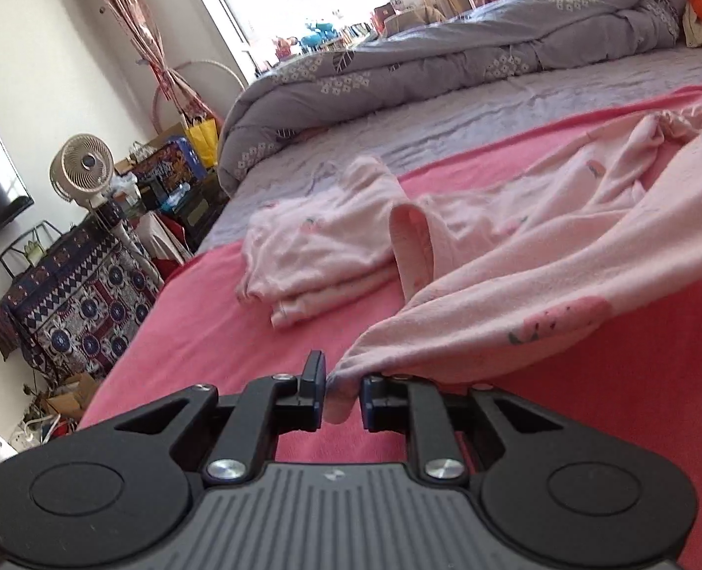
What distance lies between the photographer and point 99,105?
171.5 cm

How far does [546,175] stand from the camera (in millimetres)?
351

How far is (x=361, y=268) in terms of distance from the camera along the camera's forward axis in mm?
318

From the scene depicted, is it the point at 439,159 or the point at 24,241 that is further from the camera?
the point at 24,241

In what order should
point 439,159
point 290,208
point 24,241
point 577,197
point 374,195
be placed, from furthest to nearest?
point 24,241
point 439,159
point 290,208
point 374,195
point 577,197

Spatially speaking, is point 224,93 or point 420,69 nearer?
point 420,69

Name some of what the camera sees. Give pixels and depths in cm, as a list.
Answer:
- red blanket (197,348): 34.3 cm

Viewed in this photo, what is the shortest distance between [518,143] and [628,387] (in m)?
0.422

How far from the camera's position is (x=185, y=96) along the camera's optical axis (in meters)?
2.080

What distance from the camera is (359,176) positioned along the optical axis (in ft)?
1.444

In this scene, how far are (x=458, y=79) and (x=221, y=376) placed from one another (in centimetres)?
91.9

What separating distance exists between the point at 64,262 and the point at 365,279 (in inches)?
50.63

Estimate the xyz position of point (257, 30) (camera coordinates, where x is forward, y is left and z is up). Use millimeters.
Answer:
(2497, 766, 2131)

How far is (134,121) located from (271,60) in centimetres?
123.5

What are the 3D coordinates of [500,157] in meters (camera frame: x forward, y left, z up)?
(0.451, -0.204, 0.171)

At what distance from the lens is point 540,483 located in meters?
0.052

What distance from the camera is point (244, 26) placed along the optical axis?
247.3 centimetres

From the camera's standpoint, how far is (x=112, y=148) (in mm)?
1806
